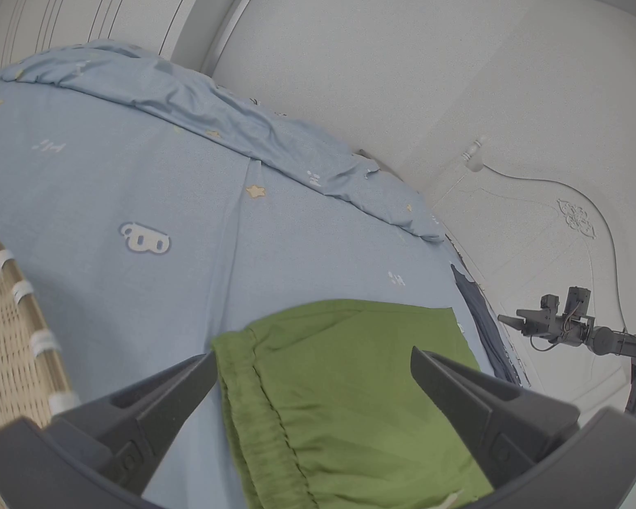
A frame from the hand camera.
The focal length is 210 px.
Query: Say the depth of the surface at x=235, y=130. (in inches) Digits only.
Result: 14.8
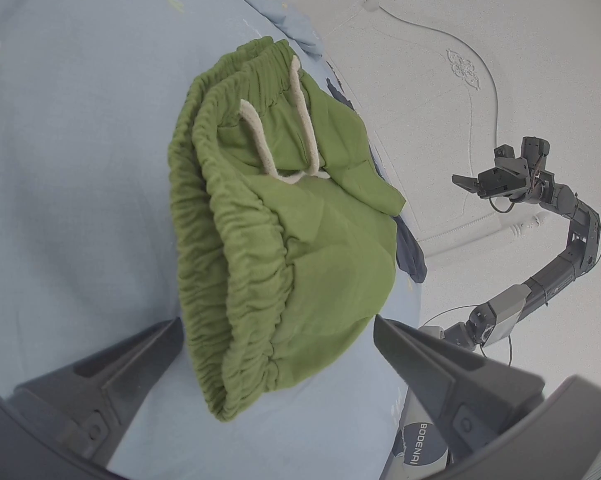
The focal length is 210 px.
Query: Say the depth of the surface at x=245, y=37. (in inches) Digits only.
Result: 9.0
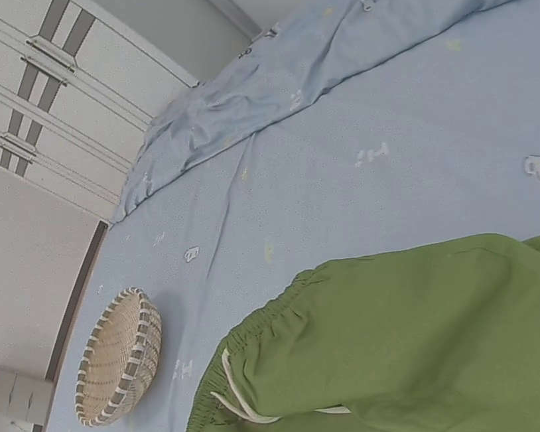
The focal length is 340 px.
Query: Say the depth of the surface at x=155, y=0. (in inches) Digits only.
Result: 52.2
